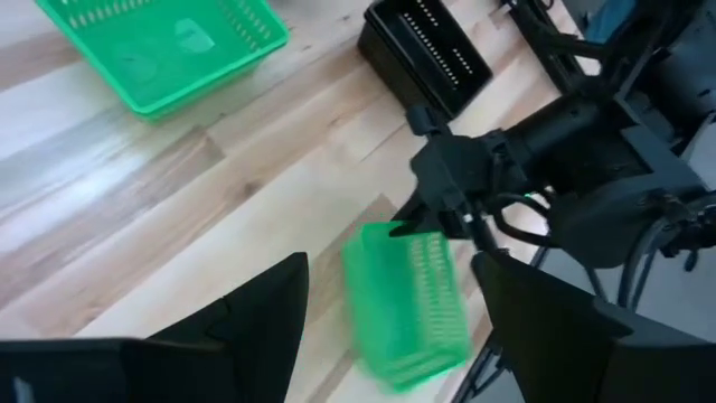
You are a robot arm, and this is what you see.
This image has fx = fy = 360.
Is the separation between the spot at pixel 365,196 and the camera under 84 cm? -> yep
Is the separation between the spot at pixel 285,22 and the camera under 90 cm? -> yep
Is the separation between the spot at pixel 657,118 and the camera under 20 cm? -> nope
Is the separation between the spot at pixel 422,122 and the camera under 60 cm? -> yep
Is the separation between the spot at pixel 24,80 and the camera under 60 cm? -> yep
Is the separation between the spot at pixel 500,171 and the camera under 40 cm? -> yep
